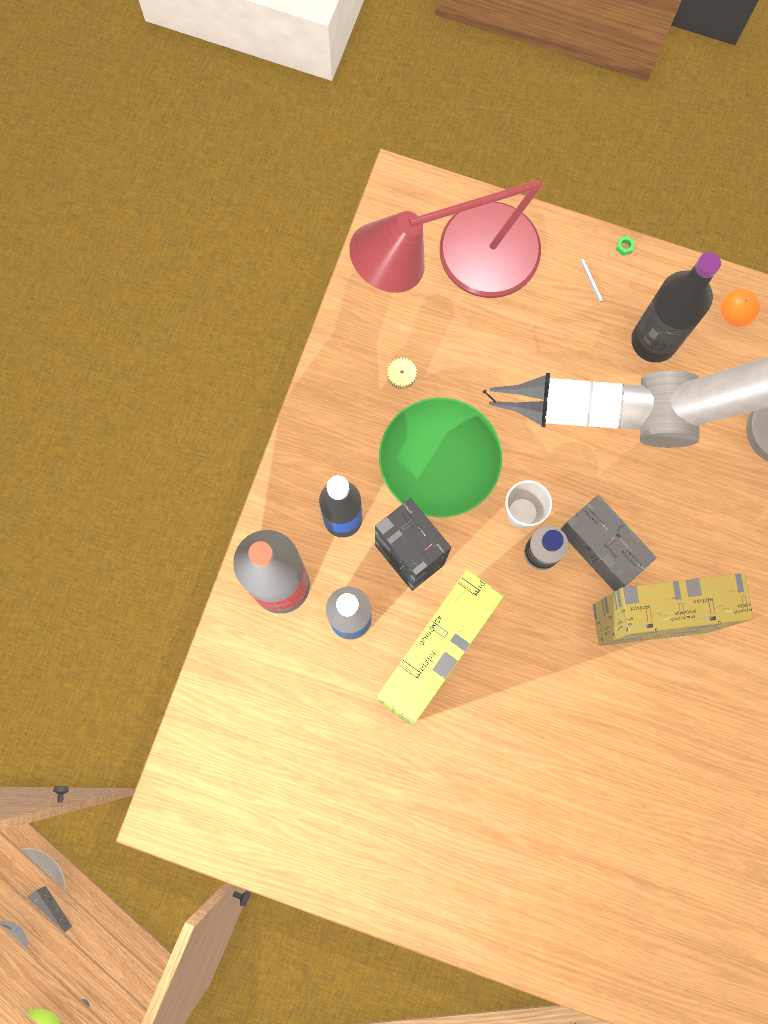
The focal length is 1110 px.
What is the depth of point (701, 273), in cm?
149.6
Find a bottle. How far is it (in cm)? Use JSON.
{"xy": [341, 507], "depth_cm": 155.3}
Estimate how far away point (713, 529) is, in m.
1.725
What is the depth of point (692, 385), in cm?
157.3
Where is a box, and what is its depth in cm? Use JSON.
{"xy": [672, 609], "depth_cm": 149.0}
